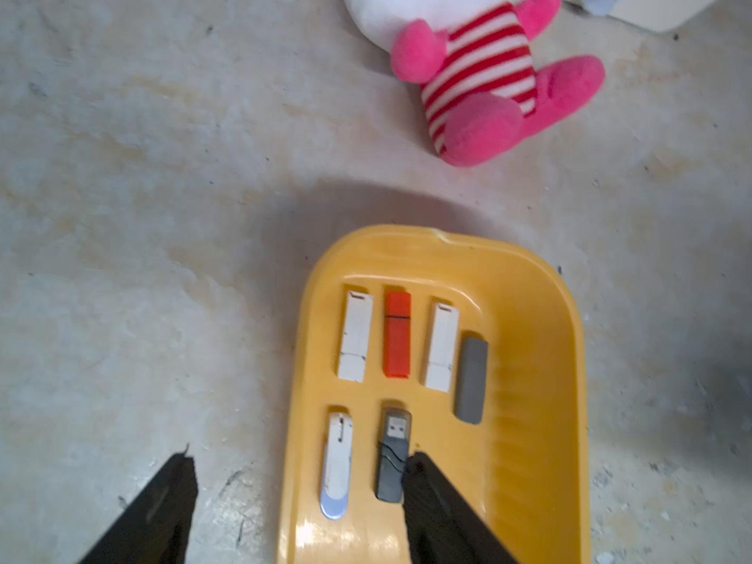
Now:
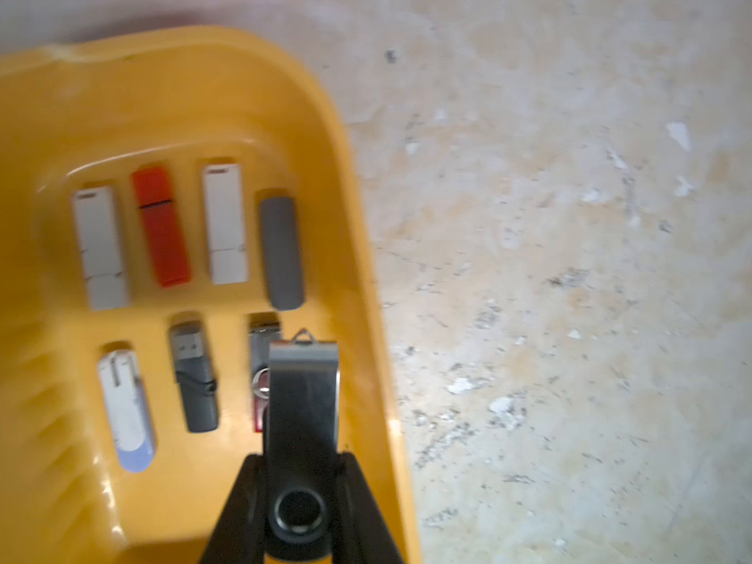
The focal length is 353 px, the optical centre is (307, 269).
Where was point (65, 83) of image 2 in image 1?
[422, 246]
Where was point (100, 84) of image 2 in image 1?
[437, 251]
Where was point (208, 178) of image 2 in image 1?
[438, 311]
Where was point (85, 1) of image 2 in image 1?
[384, 178]
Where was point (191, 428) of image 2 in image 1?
[378, 494]
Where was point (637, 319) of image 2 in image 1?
[713, 519]
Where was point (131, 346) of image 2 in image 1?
[349, 413]
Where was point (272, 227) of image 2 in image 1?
[470, 359]
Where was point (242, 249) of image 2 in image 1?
[449, 368]
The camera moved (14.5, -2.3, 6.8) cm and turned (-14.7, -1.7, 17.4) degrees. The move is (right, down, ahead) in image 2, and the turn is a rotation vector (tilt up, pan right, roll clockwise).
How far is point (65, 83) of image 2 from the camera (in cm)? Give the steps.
In image 1: (422, 246)
Lens distortion: small, but non-square pixels can throw off triangulation
Estimated depth ~ 12.5 cm
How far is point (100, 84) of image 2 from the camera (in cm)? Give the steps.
In image 1: (437, 251)
Lens distortion: small, but non-square pixels can throw off triangulation
Estimated depth ~ 12.9 cm
